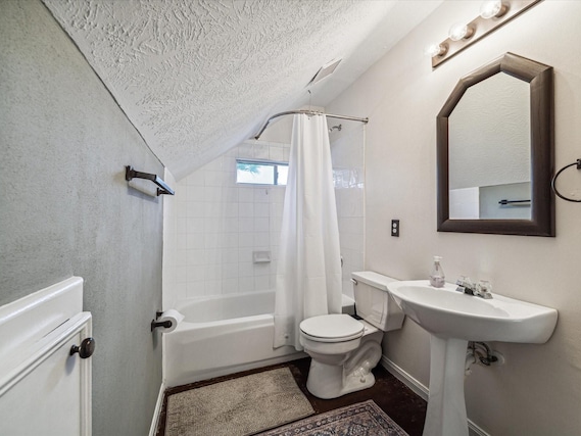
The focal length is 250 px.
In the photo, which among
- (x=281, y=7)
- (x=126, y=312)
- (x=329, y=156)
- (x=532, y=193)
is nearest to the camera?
(x=281, y=7)

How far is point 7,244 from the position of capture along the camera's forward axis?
1.12 feet

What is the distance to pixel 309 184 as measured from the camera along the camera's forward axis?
6.36ft

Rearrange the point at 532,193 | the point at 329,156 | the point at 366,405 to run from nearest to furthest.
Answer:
1. the point at 532,193
2. the point at 366,405
3. the point at 329,156

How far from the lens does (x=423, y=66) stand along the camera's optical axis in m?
1.62

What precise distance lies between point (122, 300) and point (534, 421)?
1.75 m

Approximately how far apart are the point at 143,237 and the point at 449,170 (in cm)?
167

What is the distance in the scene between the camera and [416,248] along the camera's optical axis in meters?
1.65

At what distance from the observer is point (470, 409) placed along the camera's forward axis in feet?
4.38

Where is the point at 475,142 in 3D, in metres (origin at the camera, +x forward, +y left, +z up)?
(1.34, -1.01, 0.41)

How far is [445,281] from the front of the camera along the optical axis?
1.44 m

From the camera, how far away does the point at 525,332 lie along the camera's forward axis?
95 cm

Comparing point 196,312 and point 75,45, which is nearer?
point 75,45

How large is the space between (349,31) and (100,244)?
1286 millimetres

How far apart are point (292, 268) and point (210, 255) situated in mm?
1039

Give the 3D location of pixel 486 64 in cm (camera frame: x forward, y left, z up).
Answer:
(124, -100, 78)

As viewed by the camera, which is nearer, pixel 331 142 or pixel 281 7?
pixel 281 7

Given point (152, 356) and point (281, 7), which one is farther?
point (152, 356)

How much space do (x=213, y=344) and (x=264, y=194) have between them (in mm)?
1592

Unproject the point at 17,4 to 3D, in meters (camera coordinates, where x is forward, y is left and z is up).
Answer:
(0.34, 0.37, 0.29)

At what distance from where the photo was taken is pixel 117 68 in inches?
22.1

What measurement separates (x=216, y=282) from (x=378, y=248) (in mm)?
1676

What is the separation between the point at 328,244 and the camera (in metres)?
2.00
